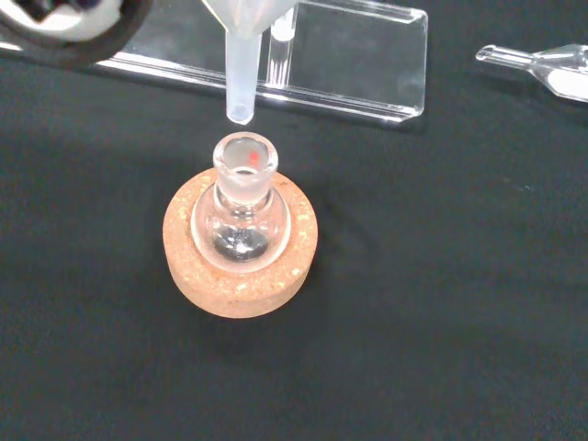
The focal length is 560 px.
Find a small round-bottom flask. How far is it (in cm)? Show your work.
Position in the image: (242, 224)
Edge pixels: (192, 213), (279, 194)
Size in pixels = √((279 − 192)² + (213 − 194)²) = 89 px
True size ≈ 4.4 cm
Distance = focal length × true size / size in pixels = 560 × 4.4 / 89 = 27.7 cm
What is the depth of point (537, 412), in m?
0.289
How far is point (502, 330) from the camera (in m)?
0.307
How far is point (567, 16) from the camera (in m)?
0.434
